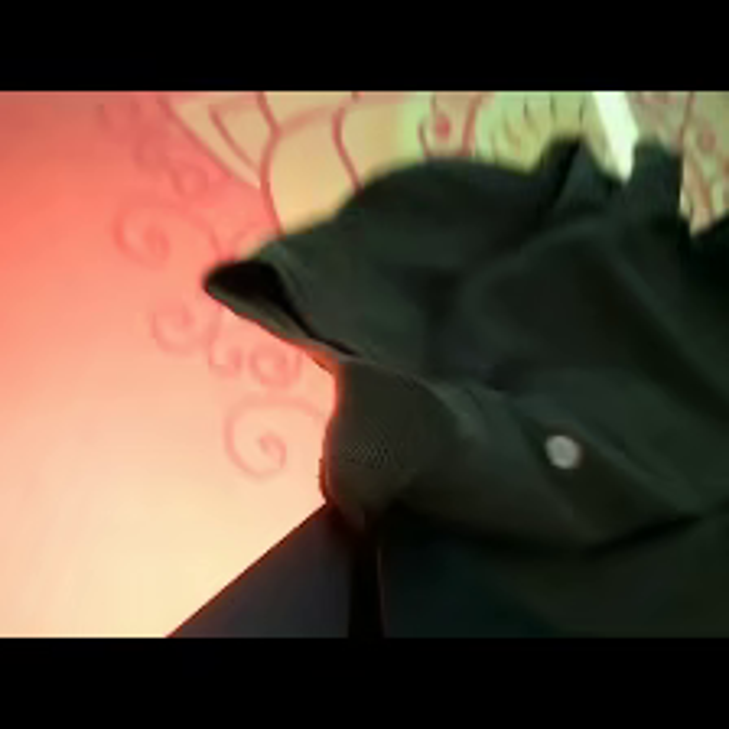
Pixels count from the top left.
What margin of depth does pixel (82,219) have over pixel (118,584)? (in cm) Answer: 6.5
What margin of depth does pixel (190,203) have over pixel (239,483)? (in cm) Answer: 5.5
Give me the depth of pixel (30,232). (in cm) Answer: 39.4
